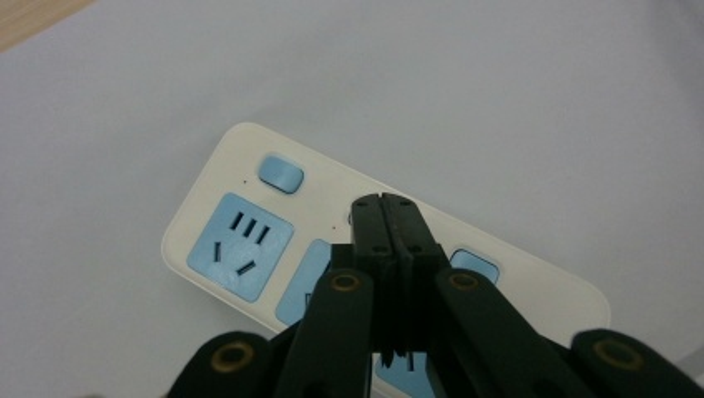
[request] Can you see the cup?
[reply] Nope.
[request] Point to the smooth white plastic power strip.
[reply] 248,206
